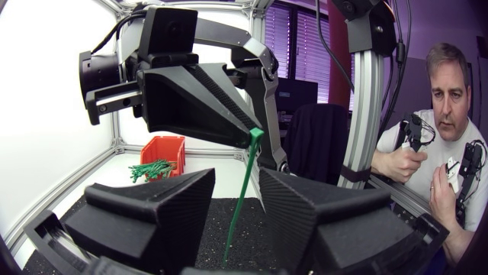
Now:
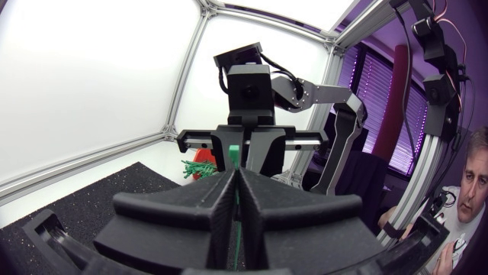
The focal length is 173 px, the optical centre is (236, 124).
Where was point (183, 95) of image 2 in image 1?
hidden
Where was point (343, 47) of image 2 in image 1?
[262, 8]
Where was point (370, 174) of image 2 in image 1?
[329, 123]
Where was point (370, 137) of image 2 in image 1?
[322, 90]
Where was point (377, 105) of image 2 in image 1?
[321, 58]
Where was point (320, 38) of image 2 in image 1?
[236, 6]
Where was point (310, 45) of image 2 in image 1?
[228, 15]
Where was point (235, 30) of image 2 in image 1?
hidden
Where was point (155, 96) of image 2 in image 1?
hidden
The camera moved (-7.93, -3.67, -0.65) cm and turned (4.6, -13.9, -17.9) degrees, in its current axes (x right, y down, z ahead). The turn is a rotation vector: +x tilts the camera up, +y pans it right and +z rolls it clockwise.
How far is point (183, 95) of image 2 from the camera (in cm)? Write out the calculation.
Match in image 1: hidden, so can't triangulate
Depth by eye ≈ 90.7 cm
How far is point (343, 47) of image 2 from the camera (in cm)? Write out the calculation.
Match in image 1: (262, 8)
Lens distortion: too large to triangulate
Depth by eye ≈ 67.9 cm
